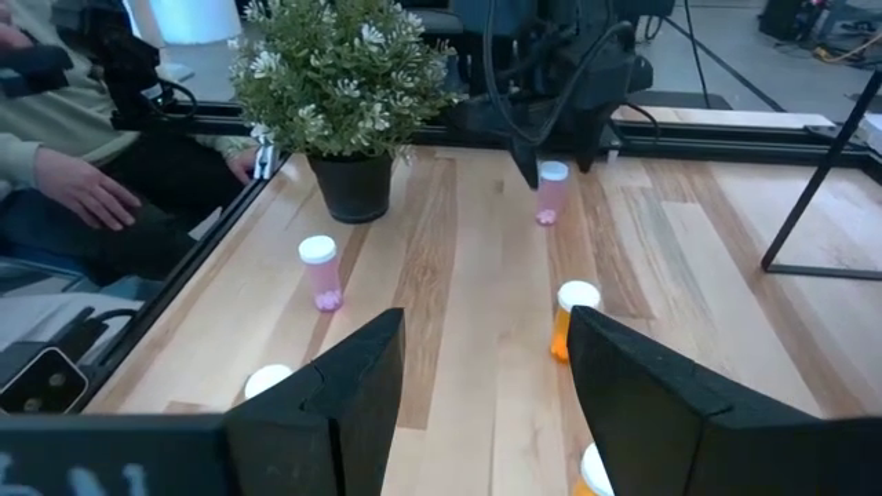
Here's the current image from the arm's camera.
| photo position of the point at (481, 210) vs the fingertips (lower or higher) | Higher |
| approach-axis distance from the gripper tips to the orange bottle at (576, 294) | 0.17 m |
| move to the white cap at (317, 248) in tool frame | Left by 0.11 m, down by 0.06 m, forward by 0.22 m |
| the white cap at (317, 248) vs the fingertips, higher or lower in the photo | Higher |
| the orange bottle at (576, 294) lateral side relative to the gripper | Right |
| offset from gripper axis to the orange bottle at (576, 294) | Right by 0.07 m, down by 0.08 m |
